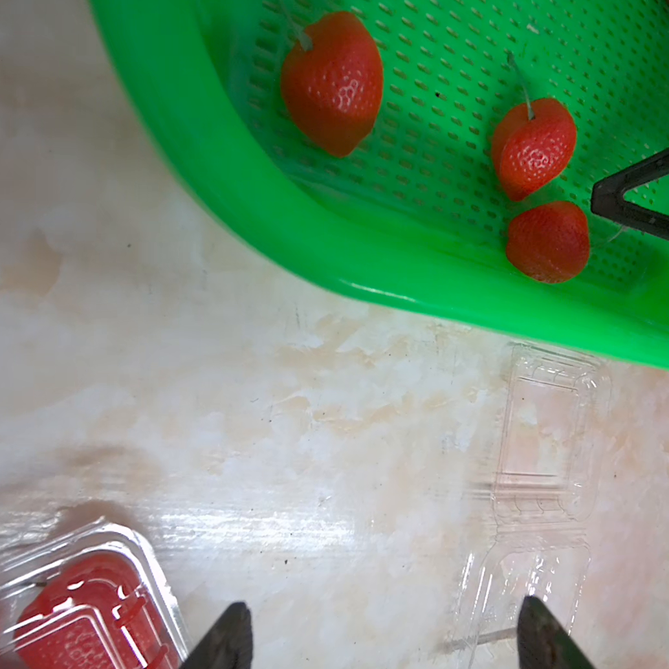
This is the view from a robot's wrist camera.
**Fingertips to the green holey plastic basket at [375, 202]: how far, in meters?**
0.165 m.

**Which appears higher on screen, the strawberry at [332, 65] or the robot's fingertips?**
The strawberry at [332, 65].

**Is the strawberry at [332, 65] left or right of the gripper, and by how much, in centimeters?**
1.7 cm left.

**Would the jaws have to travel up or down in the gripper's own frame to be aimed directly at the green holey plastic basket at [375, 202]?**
Up.

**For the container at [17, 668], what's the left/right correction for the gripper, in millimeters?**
133 mm left.

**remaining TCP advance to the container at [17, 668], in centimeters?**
3.5 cm.

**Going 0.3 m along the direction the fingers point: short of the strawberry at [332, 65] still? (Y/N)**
N.

